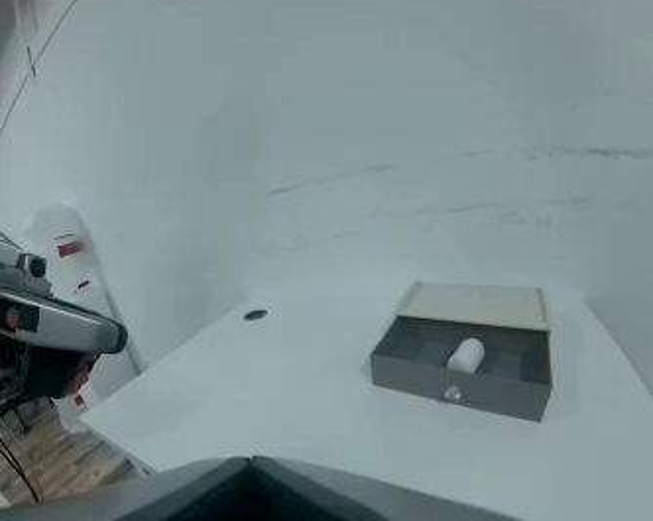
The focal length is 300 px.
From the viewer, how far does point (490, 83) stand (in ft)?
1.66

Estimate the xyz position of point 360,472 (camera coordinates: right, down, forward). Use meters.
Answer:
(0.044, 0.206, 0.254)

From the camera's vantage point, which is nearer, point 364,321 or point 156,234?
point 364,321

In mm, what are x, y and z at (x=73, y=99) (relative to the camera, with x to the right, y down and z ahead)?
(-881, -657, 815)

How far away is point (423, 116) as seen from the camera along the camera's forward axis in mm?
559

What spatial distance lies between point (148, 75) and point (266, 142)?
0.44 meters

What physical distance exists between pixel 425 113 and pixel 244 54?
0.41 m

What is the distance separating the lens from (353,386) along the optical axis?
39.1 centimetres

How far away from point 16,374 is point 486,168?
72.0 cm

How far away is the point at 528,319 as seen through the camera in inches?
15.35

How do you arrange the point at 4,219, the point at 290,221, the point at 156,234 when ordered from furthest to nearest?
the point at 4,219
the point at 156,234
the point at 290,221

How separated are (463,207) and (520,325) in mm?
270

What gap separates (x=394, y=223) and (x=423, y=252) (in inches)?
3.31

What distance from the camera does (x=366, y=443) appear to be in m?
0.29

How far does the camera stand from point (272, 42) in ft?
1.94

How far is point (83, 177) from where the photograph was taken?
90.7 centimetres

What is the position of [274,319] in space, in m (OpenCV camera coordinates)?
(-0.114, 0.131, 0.647)

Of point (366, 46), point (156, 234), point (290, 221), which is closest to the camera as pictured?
point (366, 46)

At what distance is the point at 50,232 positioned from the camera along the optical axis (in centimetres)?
87.9

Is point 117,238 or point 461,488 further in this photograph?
point 117,238

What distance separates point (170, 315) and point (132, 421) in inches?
26.32

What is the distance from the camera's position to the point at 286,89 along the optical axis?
24.28 inches
